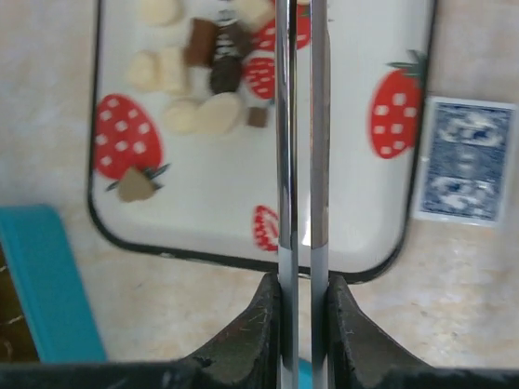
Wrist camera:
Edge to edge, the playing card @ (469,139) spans 6.3 centimetres.
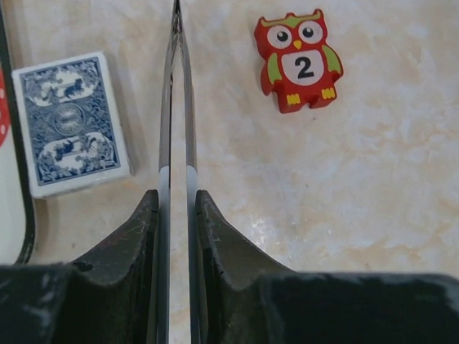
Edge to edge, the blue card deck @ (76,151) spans 6.5 centimetres.
